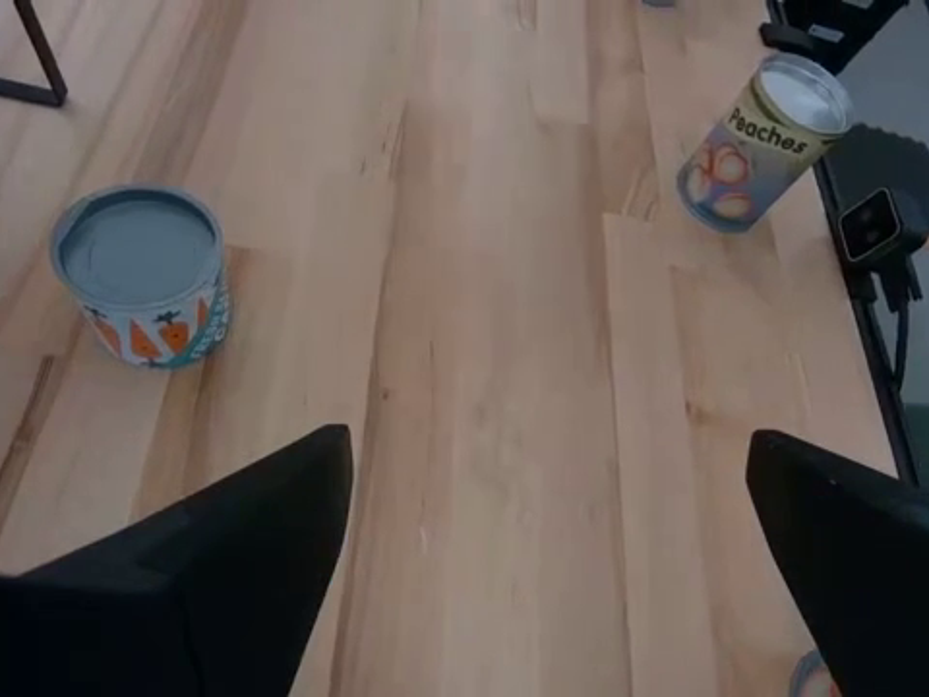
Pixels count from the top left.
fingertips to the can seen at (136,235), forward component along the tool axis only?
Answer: about 171 millimetres
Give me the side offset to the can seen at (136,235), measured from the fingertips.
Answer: left by 170 millimetres
